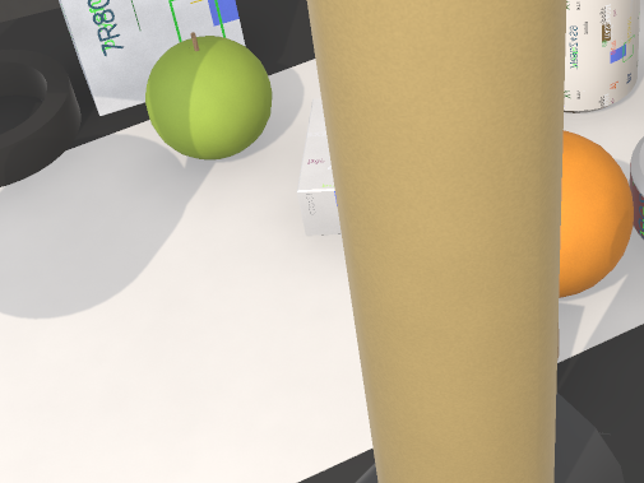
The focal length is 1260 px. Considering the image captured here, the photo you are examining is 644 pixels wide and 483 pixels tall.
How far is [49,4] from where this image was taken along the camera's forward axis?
3.954ft

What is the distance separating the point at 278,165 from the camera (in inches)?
26.80

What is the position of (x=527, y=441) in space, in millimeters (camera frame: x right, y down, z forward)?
(54, 53, 328)

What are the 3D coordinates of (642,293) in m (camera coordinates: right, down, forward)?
(0.148, 0.024, 0.573)

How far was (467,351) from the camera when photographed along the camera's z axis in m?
0.29

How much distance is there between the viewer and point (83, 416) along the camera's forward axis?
0.57m

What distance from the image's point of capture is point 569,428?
0.38 meters

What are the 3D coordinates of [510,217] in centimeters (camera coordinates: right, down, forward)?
(4.0, -0.5, 26.8)

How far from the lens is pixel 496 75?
240mm

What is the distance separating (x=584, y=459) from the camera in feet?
1.23

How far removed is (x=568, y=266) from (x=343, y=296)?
0.12 metres

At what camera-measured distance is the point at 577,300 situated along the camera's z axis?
577 mm

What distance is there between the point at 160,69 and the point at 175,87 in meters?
0.02

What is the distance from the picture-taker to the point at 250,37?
2.546ft
